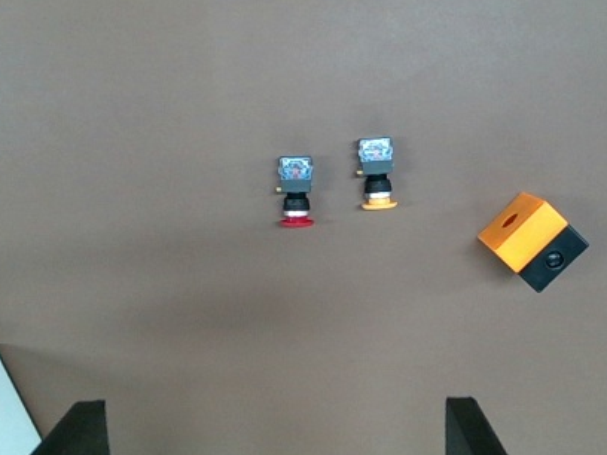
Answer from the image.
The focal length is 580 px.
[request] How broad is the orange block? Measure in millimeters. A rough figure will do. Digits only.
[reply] 71
